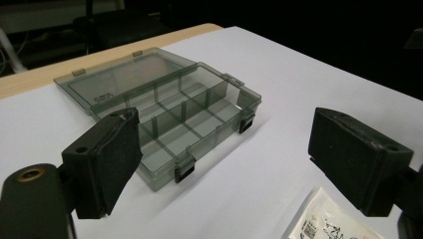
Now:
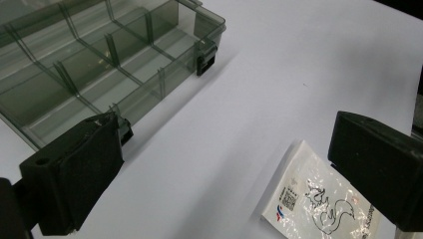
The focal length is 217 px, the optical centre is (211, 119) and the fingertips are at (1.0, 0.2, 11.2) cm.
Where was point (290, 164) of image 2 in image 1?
[310, 204]
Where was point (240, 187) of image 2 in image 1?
[271, 217]
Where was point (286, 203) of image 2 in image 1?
[308, 233]
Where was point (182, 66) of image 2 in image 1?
[230, 125]
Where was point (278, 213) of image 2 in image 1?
out of view
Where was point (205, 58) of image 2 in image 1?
[246, 121]
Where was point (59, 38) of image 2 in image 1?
[146, 101]
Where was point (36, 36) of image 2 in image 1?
[135, 99]
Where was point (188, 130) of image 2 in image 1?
[232, 171]
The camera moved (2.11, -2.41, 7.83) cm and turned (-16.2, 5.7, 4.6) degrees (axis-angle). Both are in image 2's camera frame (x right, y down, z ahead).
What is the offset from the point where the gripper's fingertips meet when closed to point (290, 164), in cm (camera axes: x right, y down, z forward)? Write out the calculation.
Same point in image 1: (310, 204)
Lens distortion: small
Without the rotation = (310, 204) rotated by (16.2, -5.7, -4.6) degrees = (283, 130)
Disparity in y = 130 - 164 = -34 px
Pixels from centre = 130 - 119 = 11 px
Depth = (focal length * move down - pixels from centre * move ahead) / disparity = (217 * (-2.41) - 11 * 7.83) / (-34) = (-522.97 - 86.13) / (-34) = -609.1 / (-34) = 17.9 cm
Right of the camera = (x - centre x) * depth / focal length = (290 - 211) * 17.9 / 217 = 6.5 cm
Down from the camera = (y - centre y) * depth / focal length = (164 - 119) * 17.9 / 217 = 3.7 cm
From the fingertips = (right, down, depth) - fingertips = (6.5, 3.7, 17.9) - (1.0, 0.2, 11.2) = (5.5, 3.5, 6.7) cm
Would the fingertips close on that exact spot? no
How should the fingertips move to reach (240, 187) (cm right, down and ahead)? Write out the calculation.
Same point in image 1: (271, 217)
Lens distortion: small
Without the rotation = (271, 217) rotated by (16.2, -5.7, -4.6) degrees = (249, 145)
Disparity in y = 145 - 187 = -42 px
Pixels from centre = 145 - 119 = 26 px
Depth = (focal length * move down - pixels from centre * move ahead) / disparity = (217 * (-2.41) - 26 * 7.83) / (-42) = (-522.97 - 203.58) / (-42) = -726.55 / (-42) = 17.3 cm
Right of the camera = (x - centre x) * depth / focal length = (240 - 211) * 17.3 / 217 = 2.3 cm
Down from the camera = (y - centre y) * depth / focal length = (187 - 119) * 17.3 / 217 = 5.4 cm
From the fingertips = (right, down, depth) - fingertips = (2.3, 5.4, 17.3) - (1.0, 0.2, 11.2) = (1.3, 5.2, 6.1) cm
Would the fingertips close on that exact spot? no
